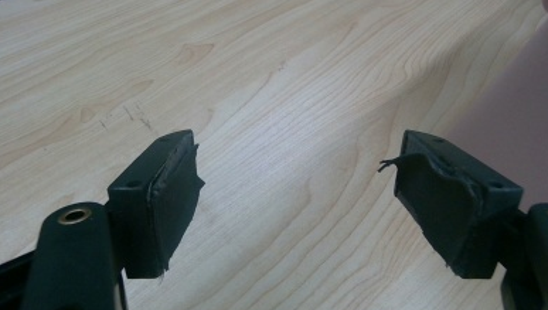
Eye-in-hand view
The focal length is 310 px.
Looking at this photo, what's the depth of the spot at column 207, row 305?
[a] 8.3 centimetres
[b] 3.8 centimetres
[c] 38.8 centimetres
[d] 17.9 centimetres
d
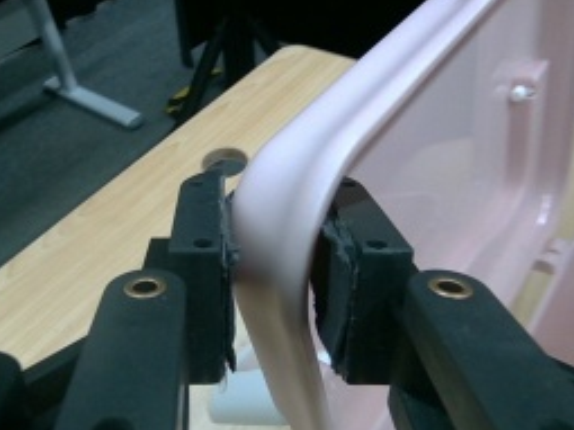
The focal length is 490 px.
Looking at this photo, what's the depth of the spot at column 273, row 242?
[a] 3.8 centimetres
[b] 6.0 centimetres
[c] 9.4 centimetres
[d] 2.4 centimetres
c
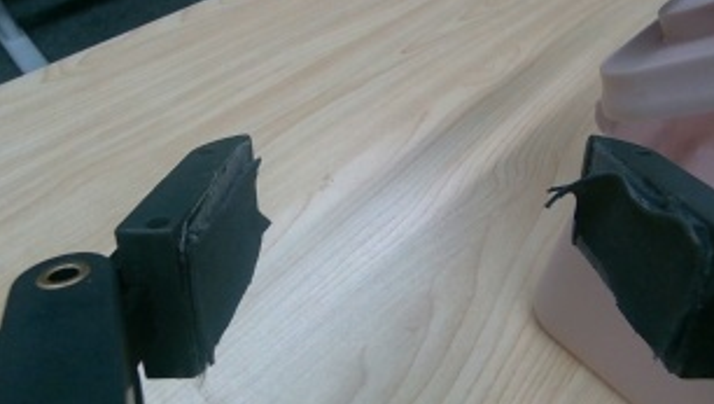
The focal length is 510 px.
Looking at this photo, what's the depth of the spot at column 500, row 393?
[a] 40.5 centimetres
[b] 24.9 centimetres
b
